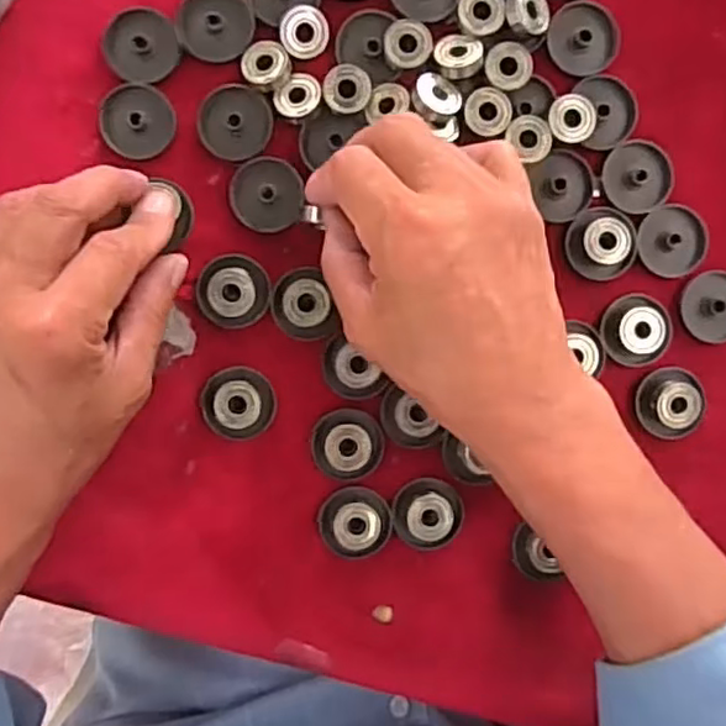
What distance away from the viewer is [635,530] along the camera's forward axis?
27.7cm

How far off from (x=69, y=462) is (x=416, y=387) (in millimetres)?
137

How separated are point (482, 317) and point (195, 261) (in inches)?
5.79

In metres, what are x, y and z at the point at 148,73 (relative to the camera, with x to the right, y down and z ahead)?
(-0.097, -0.131, 0.343)

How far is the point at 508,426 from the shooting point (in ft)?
0.906

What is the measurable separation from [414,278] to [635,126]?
166mm

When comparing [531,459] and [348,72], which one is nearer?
[531,459]

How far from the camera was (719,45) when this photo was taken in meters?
0.355

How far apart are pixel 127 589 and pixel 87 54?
245 millimetres

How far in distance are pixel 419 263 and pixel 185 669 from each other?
309mm

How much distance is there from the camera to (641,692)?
0.978ft

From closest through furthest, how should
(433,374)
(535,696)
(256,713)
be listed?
(433,374), (535,696), (256,713)

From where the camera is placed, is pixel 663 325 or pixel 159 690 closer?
pixel 663 325

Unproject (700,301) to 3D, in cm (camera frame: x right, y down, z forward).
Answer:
(15.9, -2.9, 35.9)

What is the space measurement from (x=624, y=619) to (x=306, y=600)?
14.5 cm

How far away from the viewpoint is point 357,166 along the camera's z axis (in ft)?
0.903

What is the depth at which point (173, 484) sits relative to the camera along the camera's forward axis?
35.5 centimetres

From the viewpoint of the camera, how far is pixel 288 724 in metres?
0.419

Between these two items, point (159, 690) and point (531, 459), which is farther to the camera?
point (159, 690)

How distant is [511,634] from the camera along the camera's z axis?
0.369m

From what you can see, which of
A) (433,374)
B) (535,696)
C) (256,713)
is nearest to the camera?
(433,374)

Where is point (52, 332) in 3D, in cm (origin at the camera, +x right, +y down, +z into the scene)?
(-10.9, -1.1, 26.8)

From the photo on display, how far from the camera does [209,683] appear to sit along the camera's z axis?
437 millimetres
